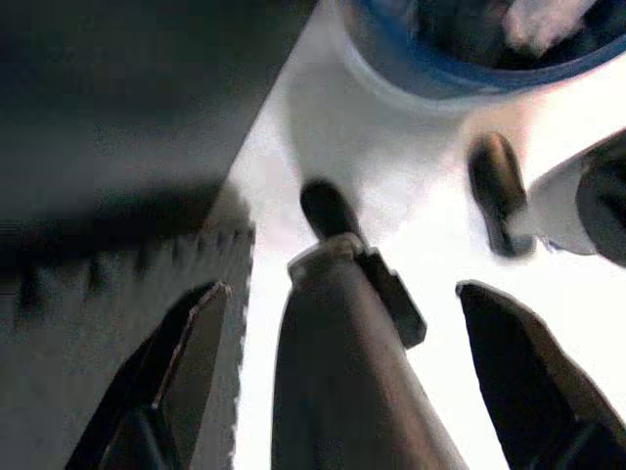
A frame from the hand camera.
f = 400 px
So which is further, pixel x=578, y=214 or pixel x=154, y=426?
Answer:
pixel x=578, y=214
So which is further, pixel x=142, y=353 or pixel x=287, y=81?
Answer:
pixel x=287, y=81
So which is further, pixel x=545, y=412 or pixel x=365, y=194?
Answer:
pixel x=365, y=194
how far is it pixel x=365, y=194 to pixel x=287, y=81
No need to be exact.
Answer:
about 21 cm
Is pixel x=165, y=452 in excess of 3 cm from the lens? Return a boolean.
Answer:
true
